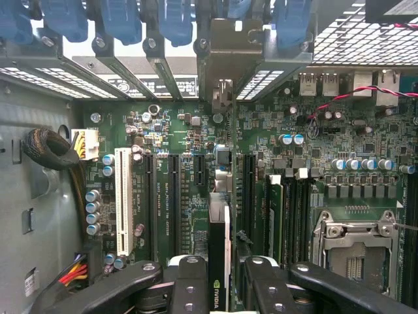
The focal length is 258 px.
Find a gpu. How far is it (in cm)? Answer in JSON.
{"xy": [218, 229], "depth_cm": 12.3}
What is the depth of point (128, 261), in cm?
21.8
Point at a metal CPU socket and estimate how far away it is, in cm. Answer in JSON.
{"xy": [356, 245], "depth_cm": 22.1}
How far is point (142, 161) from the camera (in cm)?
21.1
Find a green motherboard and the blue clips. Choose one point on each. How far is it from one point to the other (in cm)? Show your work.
Green motherboard: pixel (184, 131), depth ≈ 21.3 cm
Blue clips: pixel (177, 19), depth ≈ 9.0 cm
Difference across the image ≈ 2.7 cm
Depth difference = 21.3 − 9.0 = 12.3 cm
Distance = √(difference across the image² + depth difference²) = √(2.7² + 12.3²) = 12.6 cm
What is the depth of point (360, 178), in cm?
21.8
